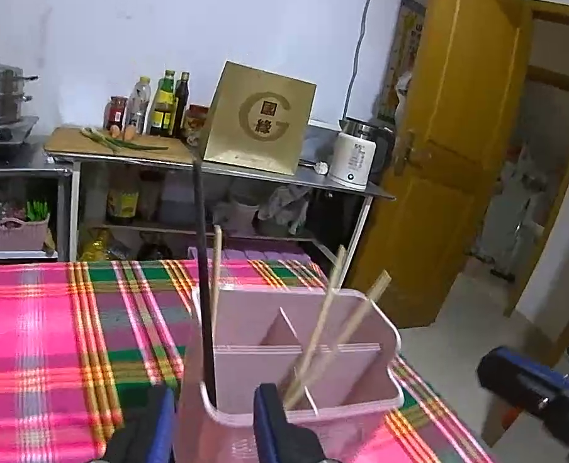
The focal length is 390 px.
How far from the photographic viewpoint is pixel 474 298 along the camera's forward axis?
2868 mm

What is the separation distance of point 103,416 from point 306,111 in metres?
1.073

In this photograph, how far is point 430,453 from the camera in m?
0.340

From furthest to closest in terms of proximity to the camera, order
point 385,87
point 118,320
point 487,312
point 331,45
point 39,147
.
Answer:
1. point 487,312
2. point 385,87
3. point 331,45
4. point 39,147
5. point 118,320

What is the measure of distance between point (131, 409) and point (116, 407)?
14 mm

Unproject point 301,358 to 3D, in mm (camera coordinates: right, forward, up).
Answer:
(13, 252, -85)

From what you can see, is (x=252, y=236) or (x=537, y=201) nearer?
(x=252, y=236)

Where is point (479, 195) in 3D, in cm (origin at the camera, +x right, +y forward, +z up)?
(104.6, 187.7, 22.5)

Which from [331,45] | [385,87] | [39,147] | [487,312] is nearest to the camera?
[39,147]

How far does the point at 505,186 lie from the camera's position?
3.378 m

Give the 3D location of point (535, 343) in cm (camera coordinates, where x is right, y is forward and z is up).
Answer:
(198.9, 244.4, -73.5)

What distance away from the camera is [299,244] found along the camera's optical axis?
1.732 metres

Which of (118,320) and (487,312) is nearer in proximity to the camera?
(118,320)

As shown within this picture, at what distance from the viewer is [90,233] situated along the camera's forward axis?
1319mm

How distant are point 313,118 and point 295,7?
507mm

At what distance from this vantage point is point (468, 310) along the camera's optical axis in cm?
258.9

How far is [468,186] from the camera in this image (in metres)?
1.796

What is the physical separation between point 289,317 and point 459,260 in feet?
6.610

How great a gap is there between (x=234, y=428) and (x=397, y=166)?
144.2 cm

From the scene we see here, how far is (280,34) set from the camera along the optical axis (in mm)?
1475

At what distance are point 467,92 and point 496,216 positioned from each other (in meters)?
2.367

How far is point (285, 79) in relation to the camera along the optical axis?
1096mm

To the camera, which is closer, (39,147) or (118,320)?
(118,320)
